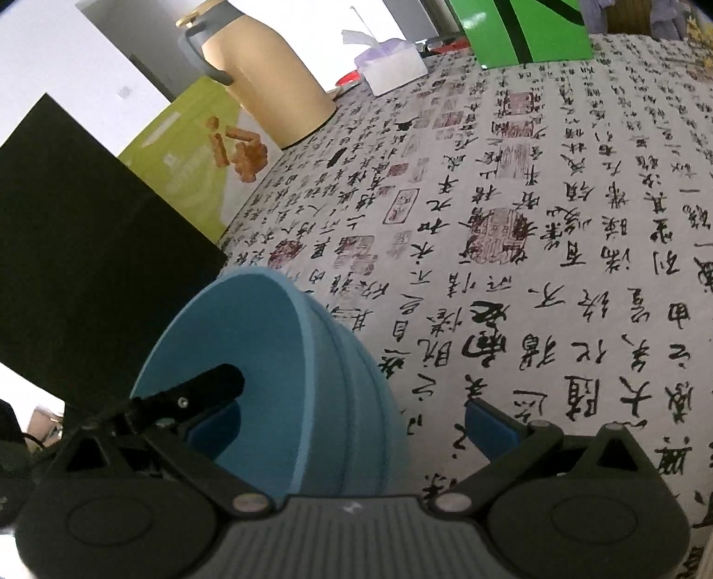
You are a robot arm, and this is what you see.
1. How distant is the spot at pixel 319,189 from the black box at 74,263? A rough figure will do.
305 mm
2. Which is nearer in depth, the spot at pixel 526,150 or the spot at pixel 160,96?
the spot at pixel 526,150
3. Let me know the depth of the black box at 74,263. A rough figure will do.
284 mm
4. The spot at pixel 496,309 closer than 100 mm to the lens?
no
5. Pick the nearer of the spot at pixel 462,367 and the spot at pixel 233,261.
the spot at pixel 462,367
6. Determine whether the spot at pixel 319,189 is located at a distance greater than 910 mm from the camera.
no
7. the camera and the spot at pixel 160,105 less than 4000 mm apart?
yes
